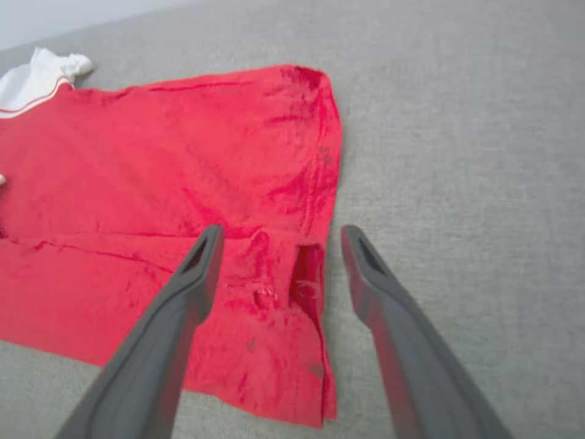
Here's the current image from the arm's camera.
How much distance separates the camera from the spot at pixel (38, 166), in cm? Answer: The camera is 25.7 centimeters from the spot at pixel (38, 166).
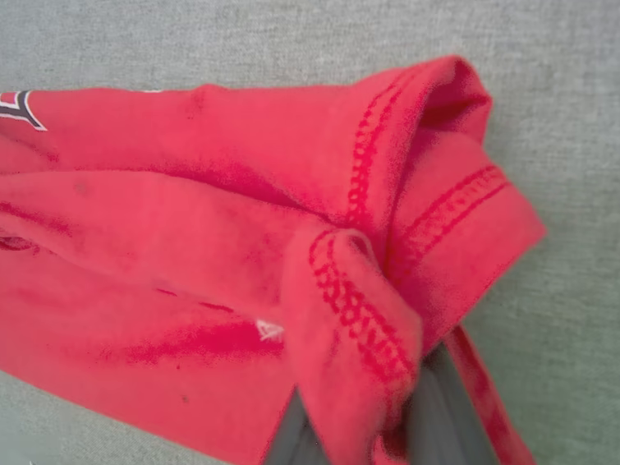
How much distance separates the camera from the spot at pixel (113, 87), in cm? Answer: The camera is 19.8 centimeters from the spot at pixel (113, 87).
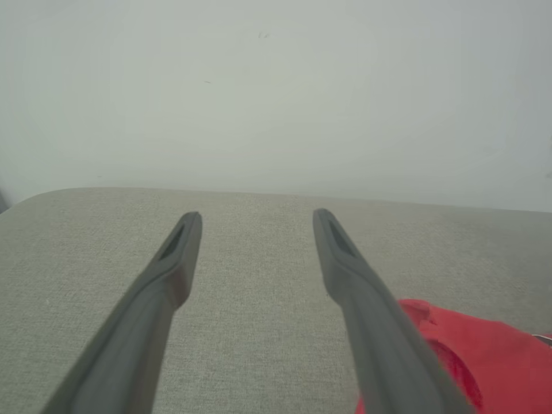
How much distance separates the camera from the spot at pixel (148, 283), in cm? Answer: The camera is 7.1 centimeters from the spot at pixel (148, 283).
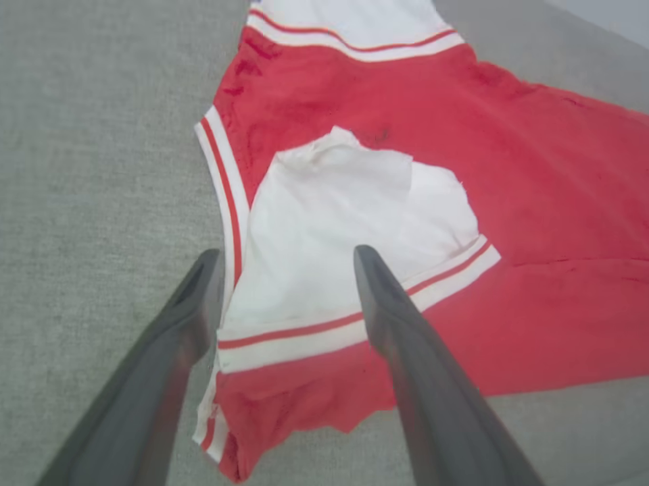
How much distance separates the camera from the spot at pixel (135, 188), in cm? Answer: The camera is 15.7 centimeters from the spot at pixel (135, 188).
